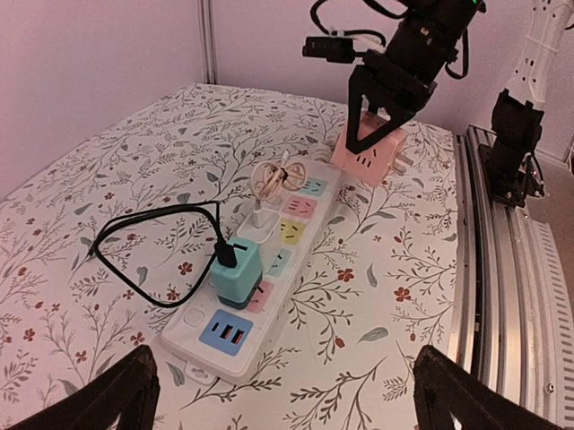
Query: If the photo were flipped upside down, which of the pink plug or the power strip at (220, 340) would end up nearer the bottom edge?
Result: the pink plug
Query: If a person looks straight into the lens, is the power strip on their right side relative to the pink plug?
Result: yes
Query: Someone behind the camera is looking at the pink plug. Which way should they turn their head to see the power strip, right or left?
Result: left
